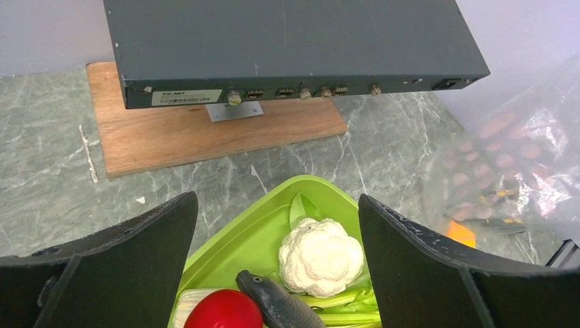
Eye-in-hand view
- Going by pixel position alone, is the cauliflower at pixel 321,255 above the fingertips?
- No
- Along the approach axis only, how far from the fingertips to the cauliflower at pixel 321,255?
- 6.7 cm
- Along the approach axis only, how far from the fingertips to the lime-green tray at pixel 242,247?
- 9.6 cm
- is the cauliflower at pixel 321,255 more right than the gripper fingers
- Yes
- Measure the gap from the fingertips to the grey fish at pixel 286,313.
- 22.6 cm
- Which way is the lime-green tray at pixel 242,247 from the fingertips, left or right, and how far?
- 6.2 cm to the left
